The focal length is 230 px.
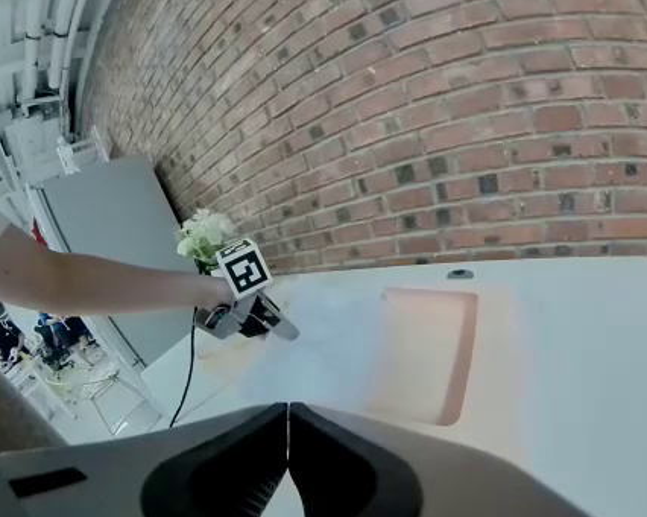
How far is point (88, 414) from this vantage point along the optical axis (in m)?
1.071

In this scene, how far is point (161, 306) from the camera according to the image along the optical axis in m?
0.294

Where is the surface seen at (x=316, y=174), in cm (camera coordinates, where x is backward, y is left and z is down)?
(-64.9, 1.6, -23.9)

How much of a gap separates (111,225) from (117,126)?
845 millimetres

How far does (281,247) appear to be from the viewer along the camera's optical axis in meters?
0.837

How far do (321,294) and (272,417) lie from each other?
0.547 metres

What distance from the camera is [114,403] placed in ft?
3.735

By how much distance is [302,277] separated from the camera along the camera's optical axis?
80.6 cm

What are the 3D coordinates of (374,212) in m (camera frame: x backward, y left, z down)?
(-0.620, -0.136, -0.124)

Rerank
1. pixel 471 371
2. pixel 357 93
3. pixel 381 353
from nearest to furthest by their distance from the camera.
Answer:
pixel 471 371 < pixel 381 353 < pixel 357 93

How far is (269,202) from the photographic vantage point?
77.5cm

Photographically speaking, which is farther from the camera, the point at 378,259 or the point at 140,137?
the point at 140,137

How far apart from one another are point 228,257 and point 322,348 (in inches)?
9.26

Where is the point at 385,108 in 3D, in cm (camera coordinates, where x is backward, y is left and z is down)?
(-49.7, -14.7, -34.5)

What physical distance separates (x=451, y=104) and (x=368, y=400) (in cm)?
57.8

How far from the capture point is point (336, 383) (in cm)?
31.7

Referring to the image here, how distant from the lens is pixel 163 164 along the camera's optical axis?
3.196 ft

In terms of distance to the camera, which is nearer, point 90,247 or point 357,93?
point 357,93

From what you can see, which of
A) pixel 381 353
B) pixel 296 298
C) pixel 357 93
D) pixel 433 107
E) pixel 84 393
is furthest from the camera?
pixel 84 393

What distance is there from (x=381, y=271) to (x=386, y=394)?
40.1 cm

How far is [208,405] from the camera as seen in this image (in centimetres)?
33.5

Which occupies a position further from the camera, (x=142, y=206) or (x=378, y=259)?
(x=142, y=206)

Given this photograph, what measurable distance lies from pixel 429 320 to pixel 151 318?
1.027 meters
